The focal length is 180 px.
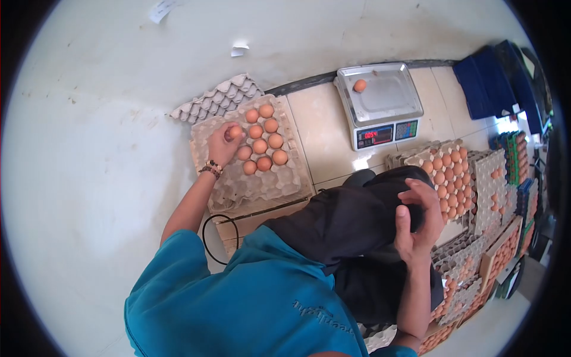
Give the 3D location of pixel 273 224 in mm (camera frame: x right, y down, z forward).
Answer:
(-20, 124, 433)

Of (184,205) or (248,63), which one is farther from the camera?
(248,63)

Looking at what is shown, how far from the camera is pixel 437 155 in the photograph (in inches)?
17.10

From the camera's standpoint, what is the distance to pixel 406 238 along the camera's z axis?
0.202 meters

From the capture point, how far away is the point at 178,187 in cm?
52.1

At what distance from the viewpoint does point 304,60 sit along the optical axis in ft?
1.687

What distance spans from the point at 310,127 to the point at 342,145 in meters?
0.147

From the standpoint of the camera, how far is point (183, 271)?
183 mm

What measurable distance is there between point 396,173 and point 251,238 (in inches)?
14.22

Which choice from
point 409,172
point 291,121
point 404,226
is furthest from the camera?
point 291,121

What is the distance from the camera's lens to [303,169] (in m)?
0.543

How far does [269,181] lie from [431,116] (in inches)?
31.76

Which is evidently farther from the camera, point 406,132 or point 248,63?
point 406,132

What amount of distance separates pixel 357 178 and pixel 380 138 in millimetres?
187

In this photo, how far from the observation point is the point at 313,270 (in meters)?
0.346

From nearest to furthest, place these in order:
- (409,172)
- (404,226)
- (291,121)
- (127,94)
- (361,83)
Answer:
(404,226)
(409,172)
(127,94)
(361,83)
(291,121)

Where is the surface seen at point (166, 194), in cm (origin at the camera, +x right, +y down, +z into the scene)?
(-33.2, 6.2, 44.8)

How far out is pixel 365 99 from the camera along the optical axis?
0.590 meters

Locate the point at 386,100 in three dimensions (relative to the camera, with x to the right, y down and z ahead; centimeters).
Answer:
(39.8, -27.5, 57.2)

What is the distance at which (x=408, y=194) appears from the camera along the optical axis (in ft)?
0.781

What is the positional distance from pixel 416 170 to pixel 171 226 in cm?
52.3

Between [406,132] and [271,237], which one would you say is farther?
[406,132]

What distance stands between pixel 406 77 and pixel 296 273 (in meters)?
0.792
